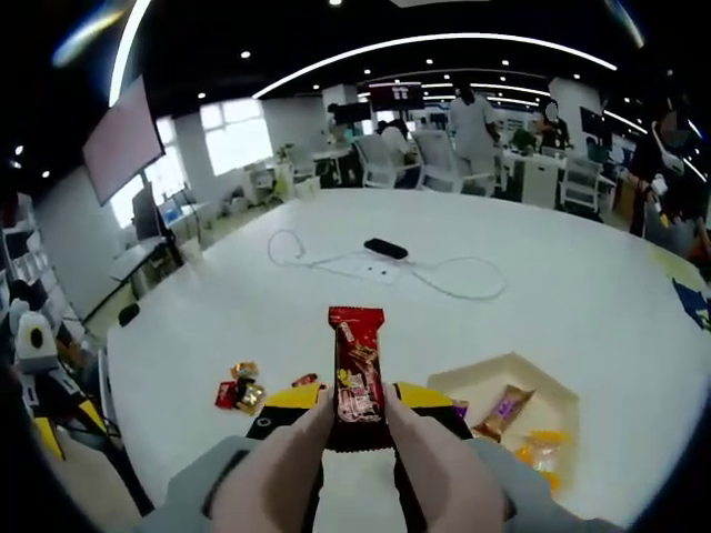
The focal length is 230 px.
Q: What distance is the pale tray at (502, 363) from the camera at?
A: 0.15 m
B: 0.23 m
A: B
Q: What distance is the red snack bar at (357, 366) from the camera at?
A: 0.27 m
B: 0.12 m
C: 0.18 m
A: B
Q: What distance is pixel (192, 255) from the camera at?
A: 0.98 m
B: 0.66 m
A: B
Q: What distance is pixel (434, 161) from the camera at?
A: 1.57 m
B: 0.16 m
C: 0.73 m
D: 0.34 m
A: A
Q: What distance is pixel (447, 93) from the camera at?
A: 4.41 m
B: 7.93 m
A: A
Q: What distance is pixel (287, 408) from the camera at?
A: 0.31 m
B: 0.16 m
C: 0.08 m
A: C
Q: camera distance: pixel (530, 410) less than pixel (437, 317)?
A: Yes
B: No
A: A
